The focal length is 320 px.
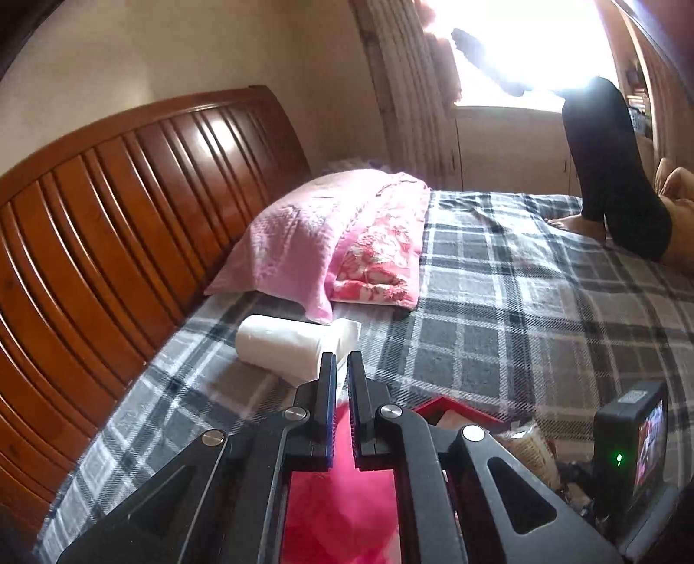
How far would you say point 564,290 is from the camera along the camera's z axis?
1.330 feet

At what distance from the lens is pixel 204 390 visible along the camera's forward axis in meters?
0.43

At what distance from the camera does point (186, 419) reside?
15.40 inches

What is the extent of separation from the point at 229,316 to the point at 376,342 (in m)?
0.29

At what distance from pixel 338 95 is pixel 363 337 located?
1333 mm

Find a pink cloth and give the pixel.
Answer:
(343, 512)

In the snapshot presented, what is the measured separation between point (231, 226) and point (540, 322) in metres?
0.71

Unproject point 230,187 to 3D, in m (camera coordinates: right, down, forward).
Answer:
(-0.318, -0.259, 0.742)

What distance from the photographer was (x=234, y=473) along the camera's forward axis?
0.06m

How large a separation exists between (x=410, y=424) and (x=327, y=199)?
0.58 meters

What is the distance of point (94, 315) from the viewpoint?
1.386 feet

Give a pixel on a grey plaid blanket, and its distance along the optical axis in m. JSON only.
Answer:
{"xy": [499, 313], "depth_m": 0.417}

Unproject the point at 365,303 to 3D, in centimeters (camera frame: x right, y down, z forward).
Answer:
(1.9, 2.5, 50.9)

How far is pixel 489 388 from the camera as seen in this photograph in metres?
0.33

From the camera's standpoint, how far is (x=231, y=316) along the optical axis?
0.56 meters

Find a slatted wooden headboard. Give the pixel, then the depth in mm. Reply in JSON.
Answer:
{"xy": [130, 208], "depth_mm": 497}

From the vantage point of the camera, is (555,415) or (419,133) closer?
(555,415)

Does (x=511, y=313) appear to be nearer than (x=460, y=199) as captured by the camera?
Yes

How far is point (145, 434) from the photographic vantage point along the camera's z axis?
1.223 feet

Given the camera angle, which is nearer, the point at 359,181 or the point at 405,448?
the point at 405,448
